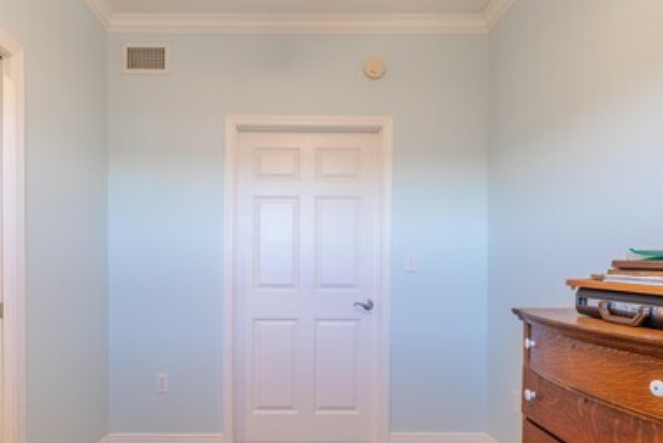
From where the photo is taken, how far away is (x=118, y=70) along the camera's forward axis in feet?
8.47

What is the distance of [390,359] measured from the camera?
257cm

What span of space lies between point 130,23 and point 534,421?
2.90 metres

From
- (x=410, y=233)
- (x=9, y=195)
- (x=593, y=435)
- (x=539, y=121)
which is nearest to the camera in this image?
(x=593, y=435)

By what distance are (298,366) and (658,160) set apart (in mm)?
2015

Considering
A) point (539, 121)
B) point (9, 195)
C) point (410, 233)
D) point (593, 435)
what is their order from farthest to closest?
point (410, 233) → point (539, 121) → point (9, 195) → point (593, 435)

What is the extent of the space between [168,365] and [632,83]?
260 cm

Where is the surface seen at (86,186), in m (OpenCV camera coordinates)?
(-1.35, -0.18, 2.22)

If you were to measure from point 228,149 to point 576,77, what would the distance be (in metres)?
1.78

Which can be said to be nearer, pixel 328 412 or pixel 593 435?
pixel 593 435

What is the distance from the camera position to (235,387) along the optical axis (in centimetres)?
249

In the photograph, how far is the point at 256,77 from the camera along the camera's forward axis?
8.73 ft

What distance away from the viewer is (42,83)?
1874 millimetres

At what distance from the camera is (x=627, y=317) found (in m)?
1.06

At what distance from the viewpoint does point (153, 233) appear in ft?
8.21

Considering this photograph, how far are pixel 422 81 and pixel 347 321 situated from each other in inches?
61.1

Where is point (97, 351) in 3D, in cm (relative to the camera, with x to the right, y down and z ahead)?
(-136, 75, 224)

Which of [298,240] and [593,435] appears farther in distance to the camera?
[298,240]

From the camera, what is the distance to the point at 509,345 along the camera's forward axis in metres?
2.35

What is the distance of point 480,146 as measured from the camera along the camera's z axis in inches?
108

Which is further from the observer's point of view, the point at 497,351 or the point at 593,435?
the point at 497,351

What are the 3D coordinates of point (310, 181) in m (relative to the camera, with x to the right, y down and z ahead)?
(-0.15, -0.23, 2.71)

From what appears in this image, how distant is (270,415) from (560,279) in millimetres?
1802
